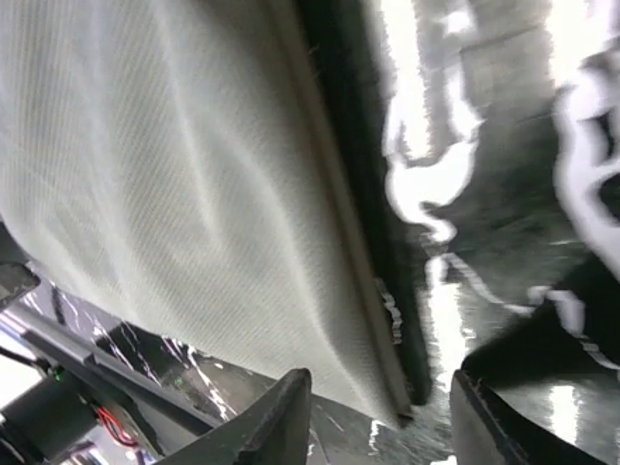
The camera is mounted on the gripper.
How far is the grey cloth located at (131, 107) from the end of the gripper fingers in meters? 0.10 m
